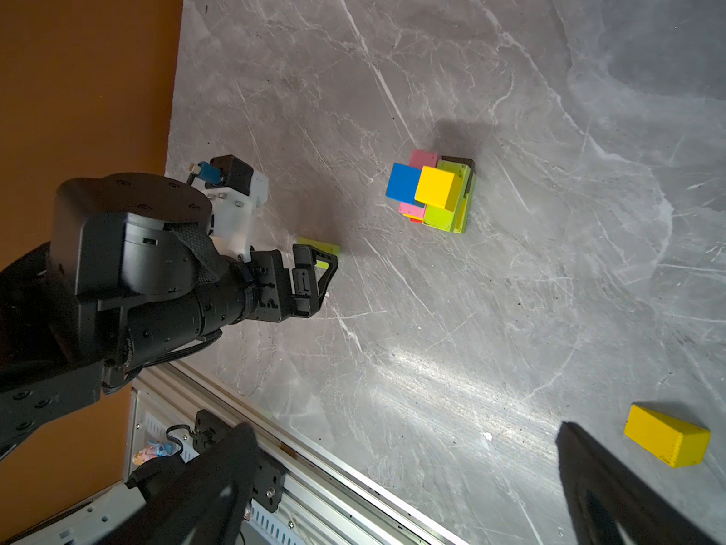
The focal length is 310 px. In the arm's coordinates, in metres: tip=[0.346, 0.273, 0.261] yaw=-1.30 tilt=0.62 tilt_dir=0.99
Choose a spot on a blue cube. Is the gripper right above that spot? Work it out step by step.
Blue cube: pixel (404, 175)
Where the gripper would land: (504, 312)
Error right in the image ~ -0.077 m
Error up in the image ~ 0.124 m
Image right, in the arm's axes = (cos(yaw), sin(yaw)) = (cos(-1.30), sin(-1.30)) = (0.267, -0.964)
Image up, in the arm's axes = (-sin(yaw), cos(yaw)) = (0.964, 0.267)
Move = error right * image right + error up * image up = -0.077 * (0.267, -0.964) + 0.124 * (0.964, 0.267) = (0.099, 0.107) m
New position = tip + move = (0.346, 0.273) + (0.099, 0.107) = (0.445, 0.380) m
Distance to move = sqrt(0.099**2 + 0.107**2) = 0.146 m
Lined up (within 0.02 m)? 0.146 >= 0.02, so no
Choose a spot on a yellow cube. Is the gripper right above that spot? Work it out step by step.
Yellow cube: pixel (674, 439)
Where the gripper would land: (504, 312)
Error right in the image ~ 0.132 m
Error up in the image ~ -0.083 m
Image right, in the arm's axes = (cos(yaw), sin(yaw)) = (cos(-1.30), sin(-1.30)) = (0.267, -0.964)
Image up, in the arm's axes = (-sin(yaw), cos(yaw)) = (0.964, 0.267)
Move = error right * image right + error up * image up = 0.132 * (0.267, -0.964) + (-0.083) * (0.964, 0.267) = (-0.045, -0.149) m
New position = tip + move = (0.346, 0.273) + (-0.045, -0.149) = (0.301, 0.124) m
Distance to move = sqrt((-0.045)**2 + (-0.149)**2) = 0.156 m
Lined up (within 0.02 m)? 0.156 >= 0.02, so no
